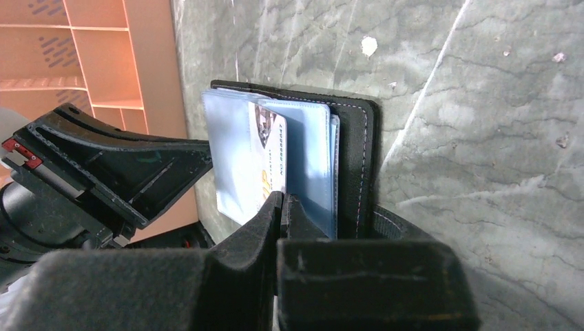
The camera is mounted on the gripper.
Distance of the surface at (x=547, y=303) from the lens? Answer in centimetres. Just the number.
7.6
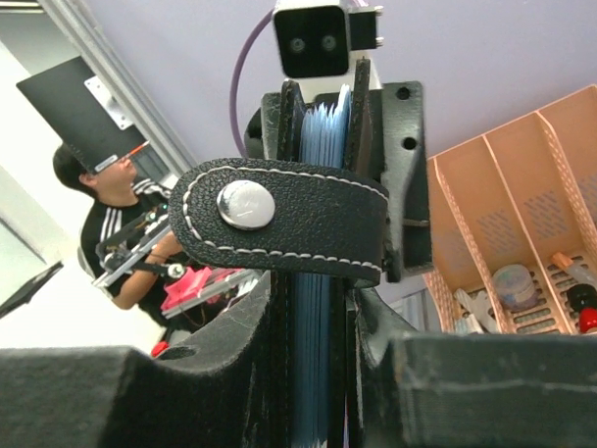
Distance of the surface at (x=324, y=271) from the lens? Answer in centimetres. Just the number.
10.6
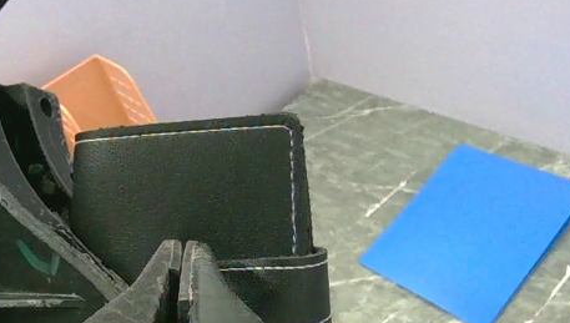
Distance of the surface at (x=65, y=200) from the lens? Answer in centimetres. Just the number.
18.1
